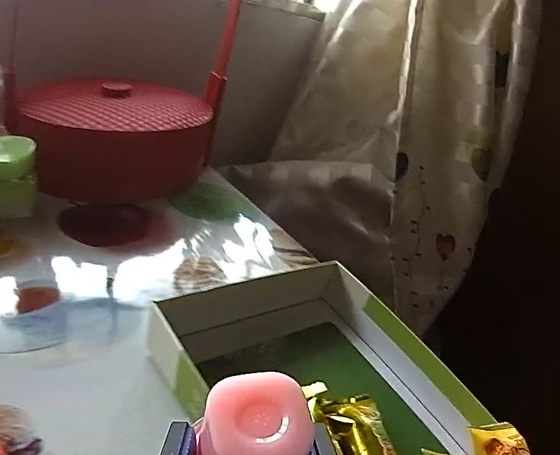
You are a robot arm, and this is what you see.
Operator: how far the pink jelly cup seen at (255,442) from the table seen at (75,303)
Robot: about 22.2 cm
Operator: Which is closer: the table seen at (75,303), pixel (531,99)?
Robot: the table seen at (75,303)
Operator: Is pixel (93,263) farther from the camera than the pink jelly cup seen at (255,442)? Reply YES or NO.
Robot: YES
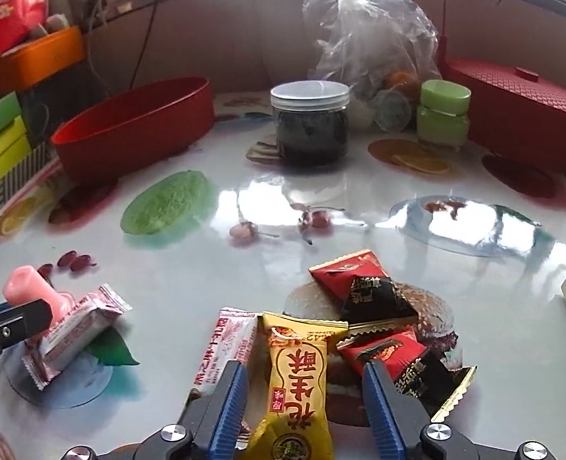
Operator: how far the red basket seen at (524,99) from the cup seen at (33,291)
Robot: about 43.1 cm
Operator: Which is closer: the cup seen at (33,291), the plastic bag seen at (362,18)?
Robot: the cup
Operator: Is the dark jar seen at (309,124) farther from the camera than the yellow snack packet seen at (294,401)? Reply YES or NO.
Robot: YES
